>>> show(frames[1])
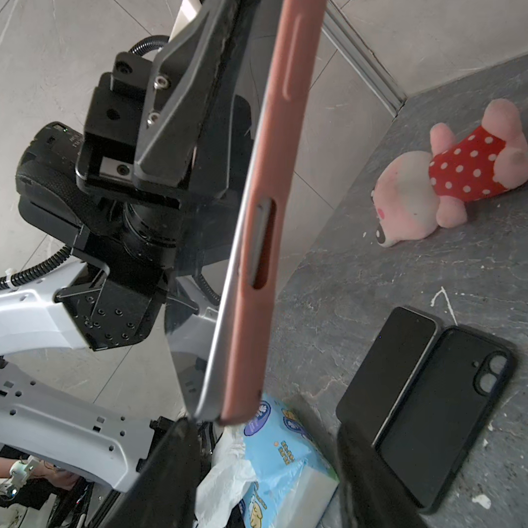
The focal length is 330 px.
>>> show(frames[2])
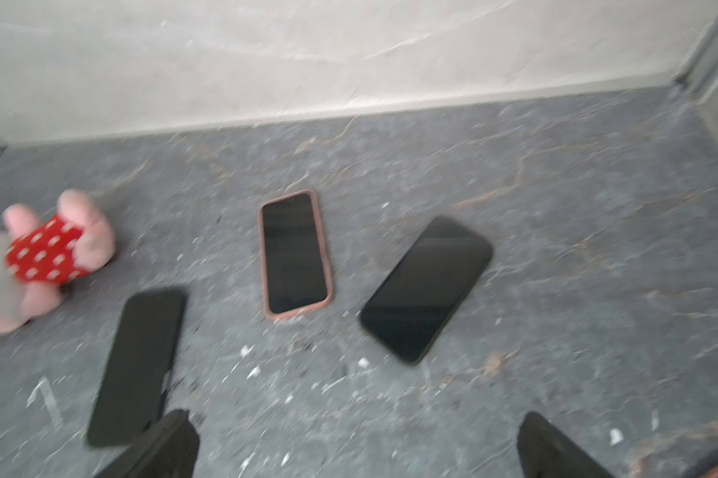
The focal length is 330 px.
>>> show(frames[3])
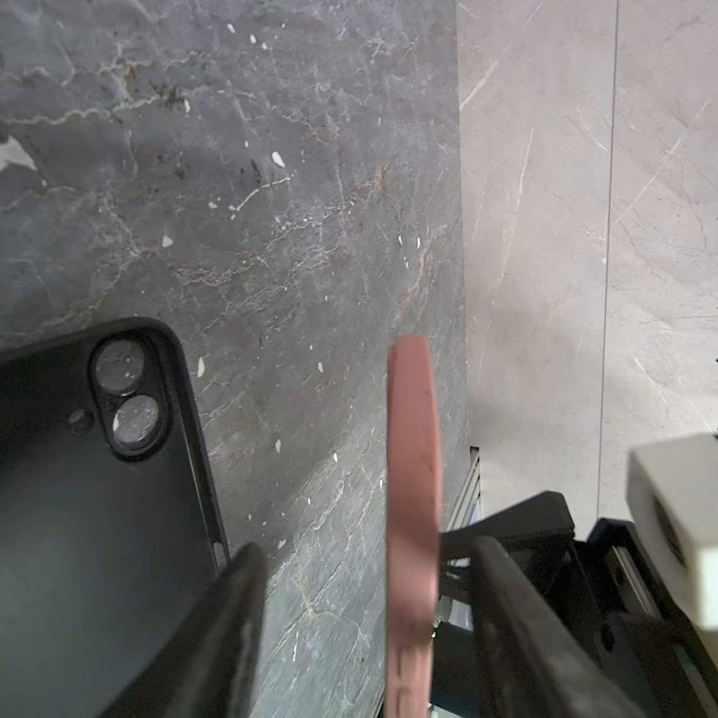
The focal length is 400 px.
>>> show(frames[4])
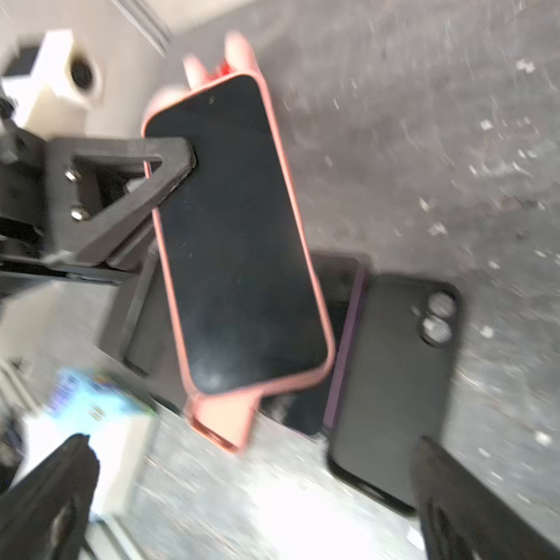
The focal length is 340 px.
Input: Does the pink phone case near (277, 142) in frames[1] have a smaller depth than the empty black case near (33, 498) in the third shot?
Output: Yep
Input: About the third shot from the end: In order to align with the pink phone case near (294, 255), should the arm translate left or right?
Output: left
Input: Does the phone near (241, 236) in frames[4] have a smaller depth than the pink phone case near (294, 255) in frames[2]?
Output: Yep
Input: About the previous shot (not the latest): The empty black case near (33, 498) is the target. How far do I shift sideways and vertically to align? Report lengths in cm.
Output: left by 8.8, up by 0.7
